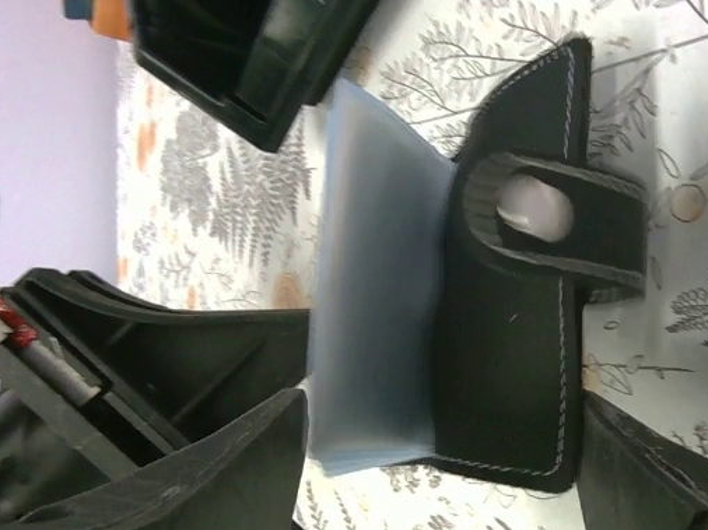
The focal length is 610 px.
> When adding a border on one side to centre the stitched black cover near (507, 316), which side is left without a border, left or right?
left
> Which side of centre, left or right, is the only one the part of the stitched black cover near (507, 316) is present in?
right
